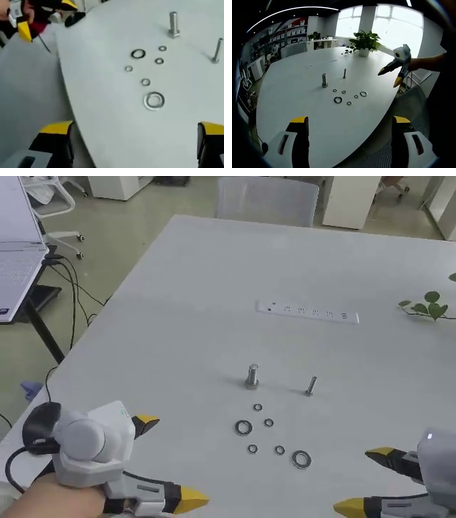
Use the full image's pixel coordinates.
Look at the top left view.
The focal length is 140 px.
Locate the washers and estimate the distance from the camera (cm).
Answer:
(153, 100), 22.9 cm

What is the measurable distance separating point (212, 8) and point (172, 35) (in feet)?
0.83

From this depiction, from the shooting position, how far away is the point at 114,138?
211mm

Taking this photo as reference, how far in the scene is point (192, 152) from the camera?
0.511ft

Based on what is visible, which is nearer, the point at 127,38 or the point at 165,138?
the point at 165,138

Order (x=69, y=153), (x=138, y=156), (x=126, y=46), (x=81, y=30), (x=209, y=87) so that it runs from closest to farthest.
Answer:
(x=69, y=153), (x=138, y=156), (x=209, y=87), (x=126, y=46), (x=81, y=30)

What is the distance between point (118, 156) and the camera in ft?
0.63

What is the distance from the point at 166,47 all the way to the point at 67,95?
0.824ft

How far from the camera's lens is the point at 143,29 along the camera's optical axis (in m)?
0.36

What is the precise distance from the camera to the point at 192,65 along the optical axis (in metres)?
0.24

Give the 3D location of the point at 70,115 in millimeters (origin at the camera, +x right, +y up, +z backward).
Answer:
(-85, -66, -267)

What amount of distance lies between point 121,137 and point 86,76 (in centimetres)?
16.3

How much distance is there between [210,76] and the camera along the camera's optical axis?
213 mm

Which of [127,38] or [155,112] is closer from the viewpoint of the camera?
[155,112]

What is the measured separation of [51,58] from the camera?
39.5 centimetres

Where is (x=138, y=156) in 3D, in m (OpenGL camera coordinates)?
(0.034, -0.107, -0.182)

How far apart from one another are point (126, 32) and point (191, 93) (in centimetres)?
25.7

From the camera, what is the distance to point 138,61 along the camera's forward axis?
0.969 feet
